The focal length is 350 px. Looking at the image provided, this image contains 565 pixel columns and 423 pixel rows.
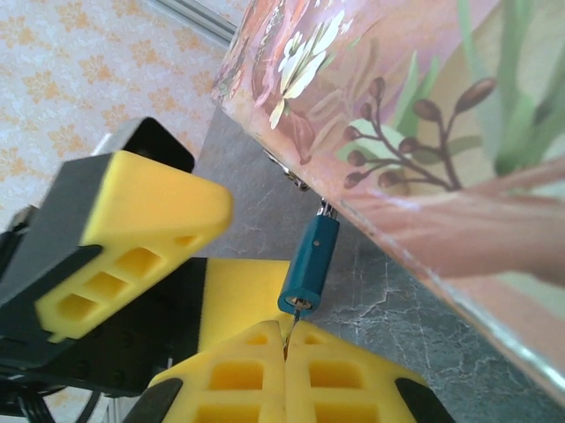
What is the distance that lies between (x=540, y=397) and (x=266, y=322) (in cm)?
7.8

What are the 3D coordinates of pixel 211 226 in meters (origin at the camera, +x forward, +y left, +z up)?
(0.097, 0.021, -0.005)

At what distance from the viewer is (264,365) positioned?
0.070 meters

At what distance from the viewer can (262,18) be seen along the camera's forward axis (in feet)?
0.459

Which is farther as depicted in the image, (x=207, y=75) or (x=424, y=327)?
(x=207, y=75)

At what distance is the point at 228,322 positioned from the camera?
14.9cm

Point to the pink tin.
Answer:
[424, 132]

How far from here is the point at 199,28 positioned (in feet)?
2.317

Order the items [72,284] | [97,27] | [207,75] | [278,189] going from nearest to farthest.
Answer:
[72,284], [278,189], [97,27], [207,75]

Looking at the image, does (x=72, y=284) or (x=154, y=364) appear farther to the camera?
(x=154, y=364)

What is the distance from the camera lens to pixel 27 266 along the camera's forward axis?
0.300 ft

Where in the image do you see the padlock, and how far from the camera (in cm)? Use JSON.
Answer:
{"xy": [309, 264], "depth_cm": 9.9}

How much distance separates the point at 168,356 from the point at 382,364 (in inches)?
4.81

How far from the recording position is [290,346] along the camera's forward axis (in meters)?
0.076

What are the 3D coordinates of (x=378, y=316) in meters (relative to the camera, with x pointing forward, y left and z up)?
(0.152, -0.041, -0.048)

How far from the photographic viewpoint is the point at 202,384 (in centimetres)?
6.3

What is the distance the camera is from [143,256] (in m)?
0.102

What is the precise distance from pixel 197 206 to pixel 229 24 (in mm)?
727

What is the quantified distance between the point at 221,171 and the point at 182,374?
425 millimetres
